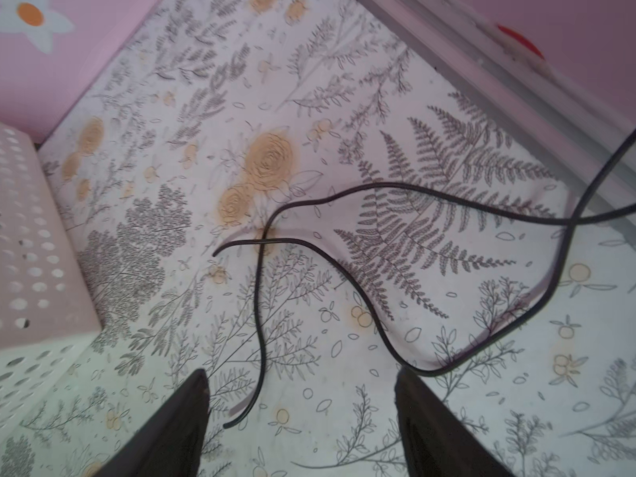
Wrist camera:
Q: I need to center on the white basket at (11,320). Shift left or right?
A: left
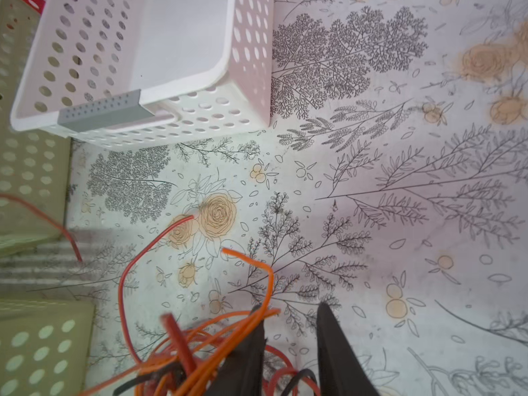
Q: I need to center on the green basket at (31,336). Shift left or right?
A: left
